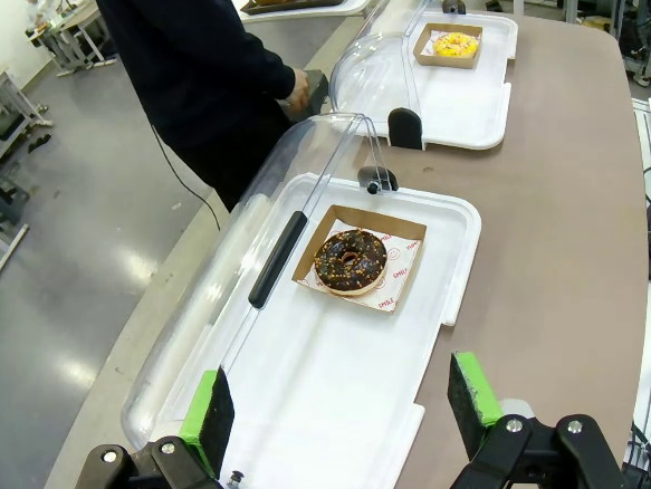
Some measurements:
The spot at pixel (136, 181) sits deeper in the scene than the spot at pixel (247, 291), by 195.7 cm.
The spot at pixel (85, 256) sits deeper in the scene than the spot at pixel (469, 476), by 199.5 cm.
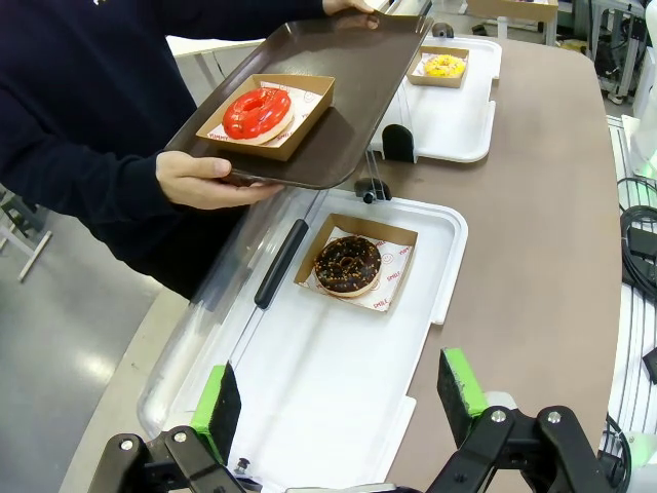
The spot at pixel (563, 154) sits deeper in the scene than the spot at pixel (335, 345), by 8.3 cm.
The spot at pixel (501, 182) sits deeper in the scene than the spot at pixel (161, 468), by 48.0 cm.
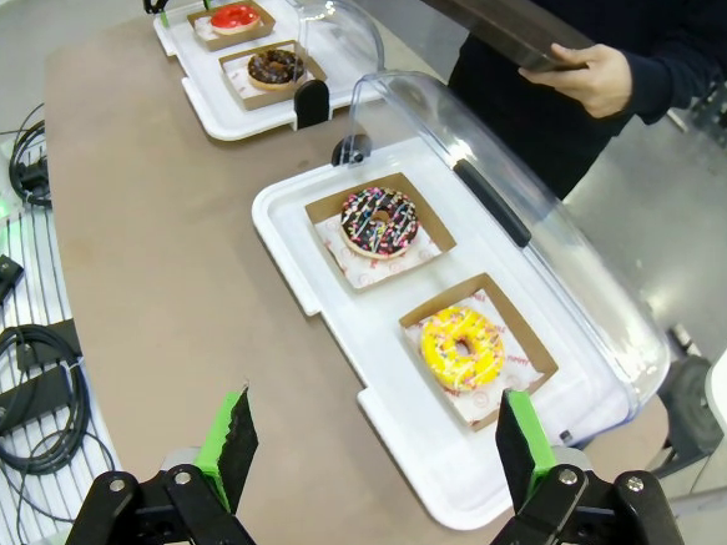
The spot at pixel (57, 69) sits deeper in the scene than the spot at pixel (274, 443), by 26.9 cm.
